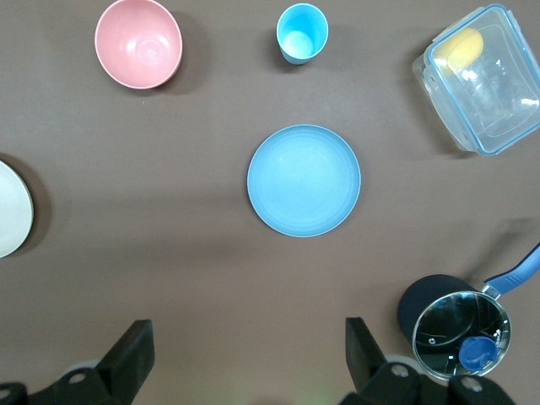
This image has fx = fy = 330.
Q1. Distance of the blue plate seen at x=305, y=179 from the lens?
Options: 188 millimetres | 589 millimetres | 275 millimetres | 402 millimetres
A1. 589 millimetres

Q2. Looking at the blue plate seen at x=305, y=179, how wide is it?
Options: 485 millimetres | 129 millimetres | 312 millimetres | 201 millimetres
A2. 201 millimetres

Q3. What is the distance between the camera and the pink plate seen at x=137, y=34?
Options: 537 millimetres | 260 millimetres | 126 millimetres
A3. 537 millimetres

